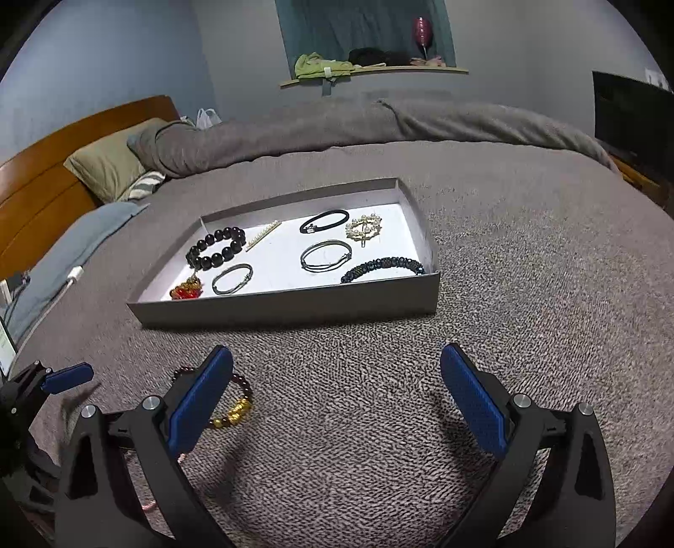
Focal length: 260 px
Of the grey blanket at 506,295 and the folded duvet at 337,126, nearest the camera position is the grey blanket.
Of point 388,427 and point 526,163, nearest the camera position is point 388,427.
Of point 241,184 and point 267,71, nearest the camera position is point 241,184.
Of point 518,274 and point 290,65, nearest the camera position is point 518,274.
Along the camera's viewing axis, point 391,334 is 17 cm out.
